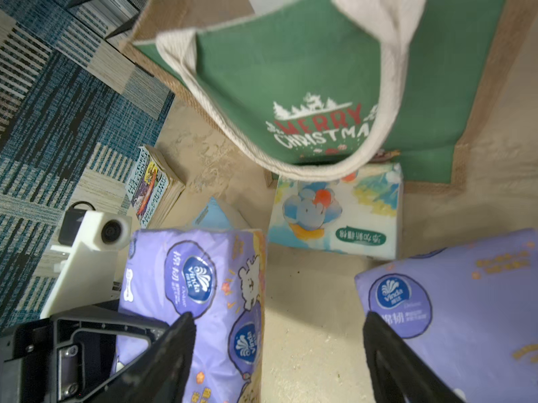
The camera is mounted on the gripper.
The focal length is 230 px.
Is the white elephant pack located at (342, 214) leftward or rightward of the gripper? right
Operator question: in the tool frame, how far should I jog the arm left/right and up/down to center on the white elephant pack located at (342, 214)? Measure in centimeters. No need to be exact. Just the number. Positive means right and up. 6, -3
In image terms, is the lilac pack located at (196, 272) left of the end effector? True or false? true
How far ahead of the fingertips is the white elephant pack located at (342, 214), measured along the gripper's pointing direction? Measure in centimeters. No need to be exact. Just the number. 14
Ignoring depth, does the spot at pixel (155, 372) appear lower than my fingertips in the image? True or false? true
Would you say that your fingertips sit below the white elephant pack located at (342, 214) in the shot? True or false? true
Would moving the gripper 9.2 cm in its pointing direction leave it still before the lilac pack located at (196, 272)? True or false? false
